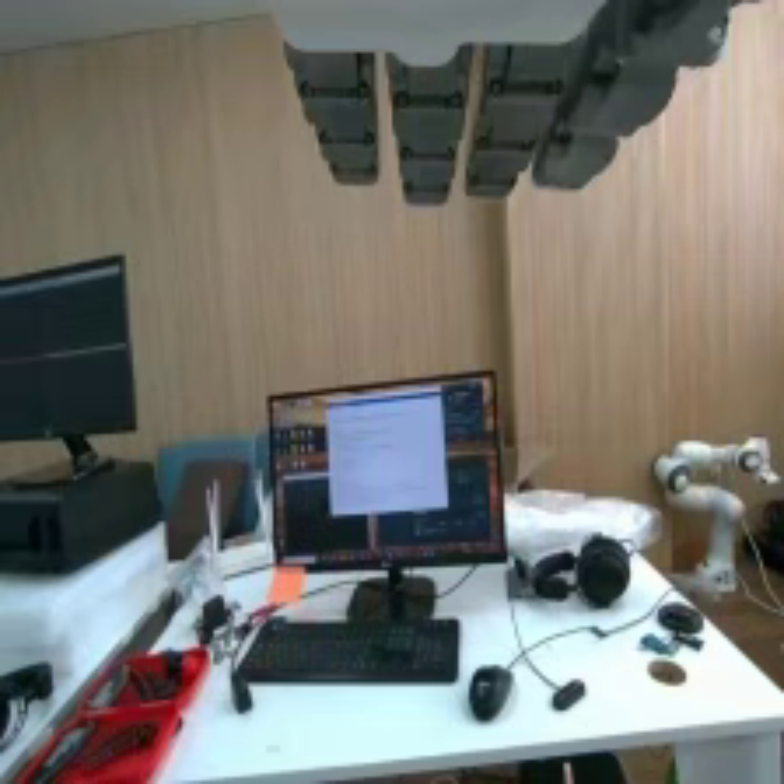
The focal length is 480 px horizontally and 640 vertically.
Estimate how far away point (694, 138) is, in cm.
258.6
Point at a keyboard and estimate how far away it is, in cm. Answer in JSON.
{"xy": [351, 652], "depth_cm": 96.4}
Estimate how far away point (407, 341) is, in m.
2.772
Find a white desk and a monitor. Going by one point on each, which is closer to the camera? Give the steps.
White desk: pixel (547, 726), depth ≈ 76.3 cm
Monitor: pixel (386, 474), depth ≈ 111.1 cm
Depths: 76.3 < 111.1
Closer to the camera: white desk
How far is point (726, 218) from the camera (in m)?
2.638
